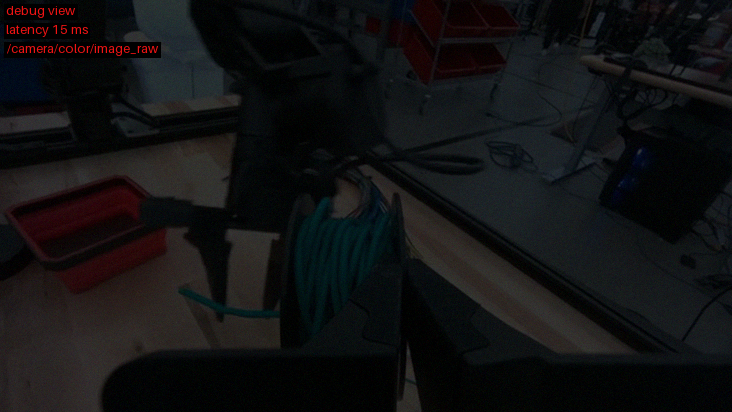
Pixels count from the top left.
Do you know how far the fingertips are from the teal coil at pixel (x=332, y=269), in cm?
Around 2 centimeters to the teal coil at pixel (x=332, y=269).
